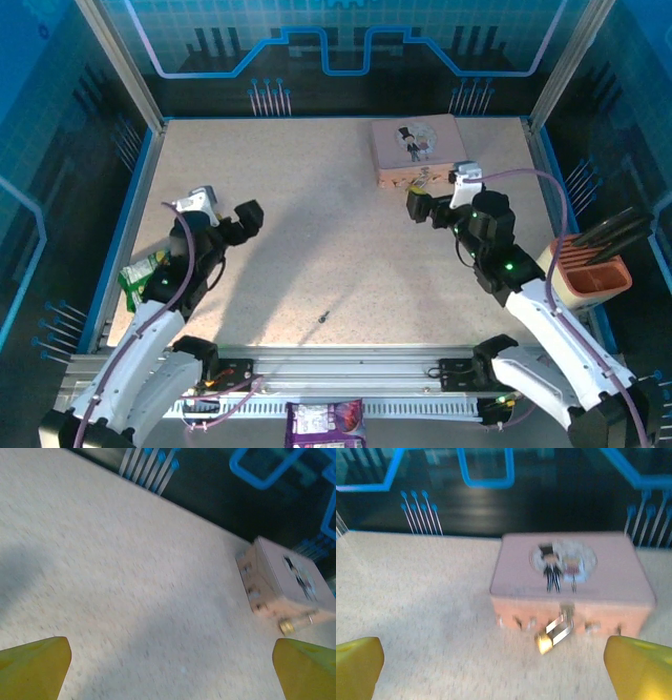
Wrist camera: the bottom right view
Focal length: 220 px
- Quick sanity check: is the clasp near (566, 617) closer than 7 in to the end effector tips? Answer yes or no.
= no
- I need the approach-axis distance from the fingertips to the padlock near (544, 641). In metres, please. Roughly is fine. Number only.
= 0.20
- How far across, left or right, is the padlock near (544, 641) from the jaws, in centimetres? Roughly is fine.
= right 8
